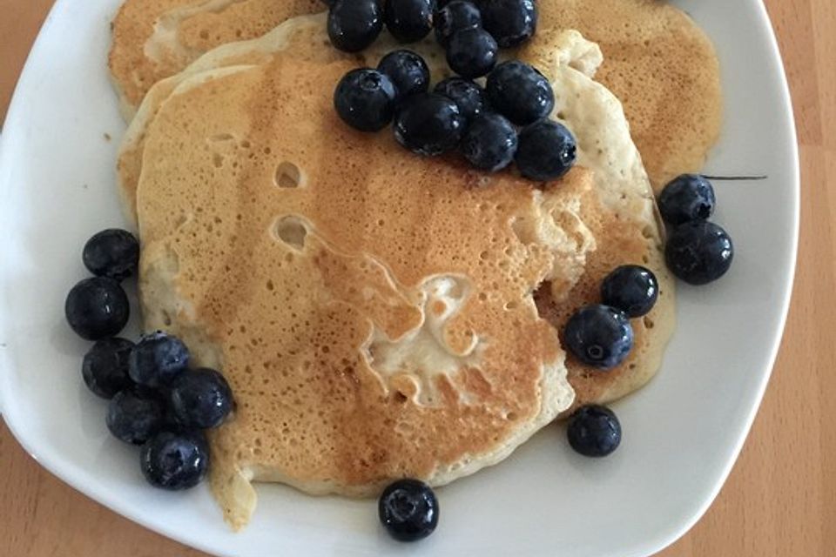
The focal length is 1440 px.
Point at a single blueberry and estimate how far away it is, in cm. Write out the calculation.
Position in the image: (599, 336)
Opposite edges: (566, 325), (632, 346)
Size in the image = √((632 - 566)² + (346 - 325)²) = 69 px
True size ≈ 1.7 cm
Distance from the camera = focal length · true size / size in the image = 1440 · 1.7 / 69 = 35.5 cm
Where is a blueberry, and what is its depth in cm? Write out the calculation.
Position in the image: (428, 124)
Opposite edges: (394, 124), (463, 124)
Size in the image = 463 - 394 = 69 px
True size ≈ 1.7 cm
Distance from the camera = focal length · true size / size in the image = 1440 · 1.7 / 69 = 35.5 cm
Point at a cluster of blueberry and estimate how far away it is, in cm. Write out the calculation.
Position in the image: (143, 372)
Opposite edges: (85, 244), (195, 482)
Size in the image = √((195 - 85)² + (482 - 244)²) = 262 px
True size ≈ 6.4 cm
Distance from the camera = focal length · true size / size in the image = 1440 · 6.4 / 262 = 35.2 cm
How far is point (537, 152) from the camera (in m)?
0.36
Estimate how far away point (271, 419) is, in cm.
36.0
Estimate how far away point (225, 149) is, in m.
0.37
